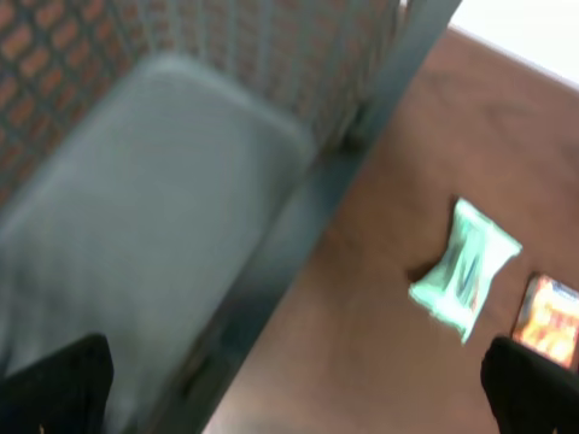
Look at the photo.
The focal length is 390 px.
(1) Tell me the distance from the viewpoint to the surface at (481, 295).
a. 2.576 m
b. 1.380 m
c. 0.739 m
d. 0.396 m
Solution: d
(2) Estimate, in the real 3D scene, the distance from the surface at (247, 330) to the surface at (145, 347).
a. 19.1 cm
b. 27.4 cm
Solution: b
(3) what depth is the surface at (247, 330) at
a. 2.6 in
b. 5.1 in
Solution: b
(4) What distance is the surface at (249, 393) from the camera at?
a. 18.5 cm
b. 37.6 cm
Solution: b
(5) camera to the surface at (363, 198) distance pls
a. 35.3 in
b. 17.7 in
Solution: b
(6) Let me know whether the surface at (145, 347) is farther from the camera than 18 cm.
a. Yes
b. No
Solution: a
